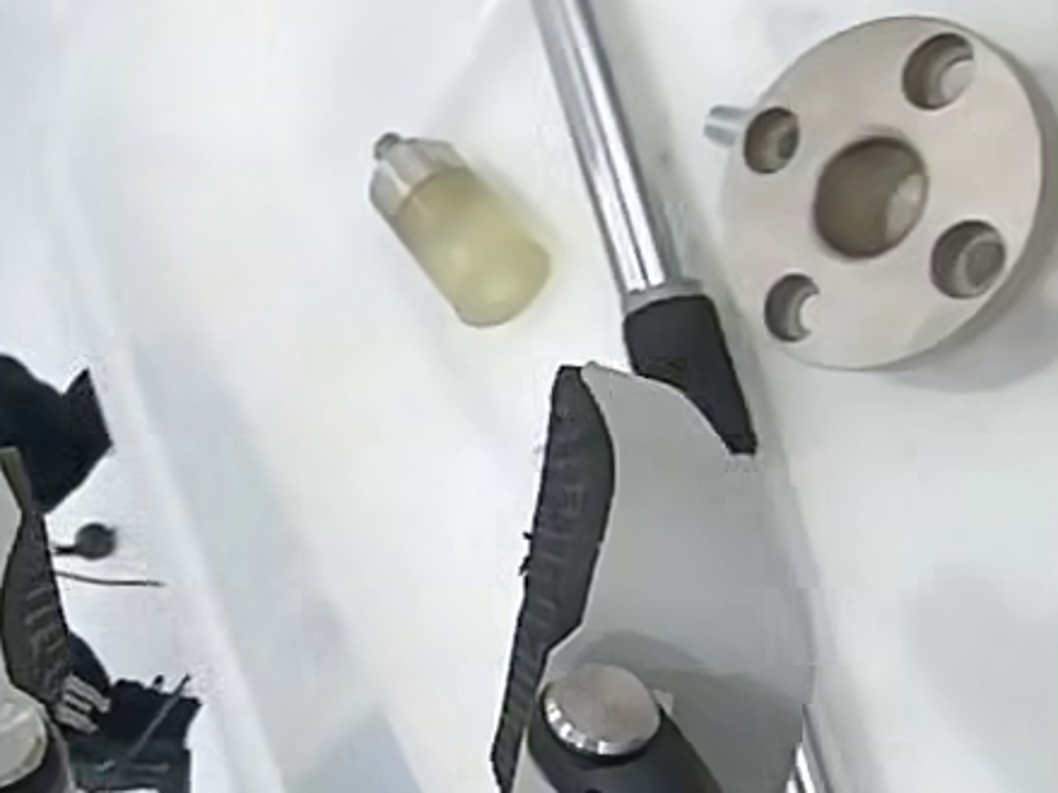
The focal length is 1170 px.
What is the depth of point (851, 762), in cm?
21.3
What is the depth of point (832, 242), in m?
0.200
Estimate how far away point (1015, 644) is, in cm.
19.0
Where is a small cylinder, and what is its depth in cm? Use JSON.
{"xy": [463, 232], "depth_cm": 27.4}
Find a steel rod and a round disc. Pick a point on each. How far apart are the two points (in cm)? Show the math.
Steel rod: at (603, 114), depth ~ 25.1 cm
Round disc: at (892, 189), depth ~ 19.5 cm
Gap in the image plane ~ 4.9 cm
Depth gap = 25.1 - 19.5 = 5.6 cm
Straight-line distance = sqrt(gap in the image plane**2 + depth gap**2) = sqrt(4.9**2 + 5.6**2) = 7.4 cm
